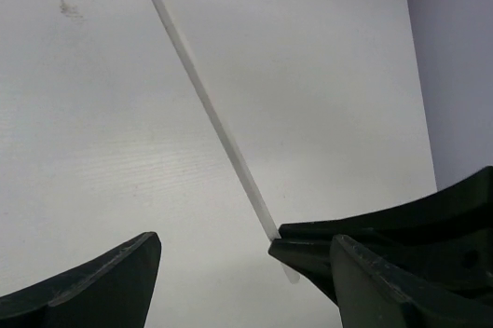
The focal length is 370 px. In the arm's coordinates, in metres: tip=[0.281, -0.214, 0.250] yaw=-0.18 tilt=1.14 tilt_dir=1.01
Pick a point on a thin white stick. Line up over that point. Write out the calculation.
Thin white stick: at (180, 44)
Where the gripper would land: (90, 240)
Error right in the image ≈ 0.075 m
Error up in the image ≈ 0.210 m
Image right, in the arm's axes = (cos(yaw), sin(yaw)) = (cos(-0.18), sin(-0.18)) = (0.984, -0.179)
Image up, in the arm's axes = (-sin(yaw), cos(yaw)) = (0.179, 0.984)
Move = error right · image right + error up · image up = 0.075 · (0.984, -0.179) + 0.210 · (0.179, 0.984) = (0.111, 0.193) m
Goal = tip + move = (0.281, -0.214) + (0.111, 0.193) = (0.392, -0.021) m
Distance to move = √(0.111² + 0.193²) = 0.223 m
Lined up before the move (within 0.02 m)? 0.223 ≥ 0.02, so no
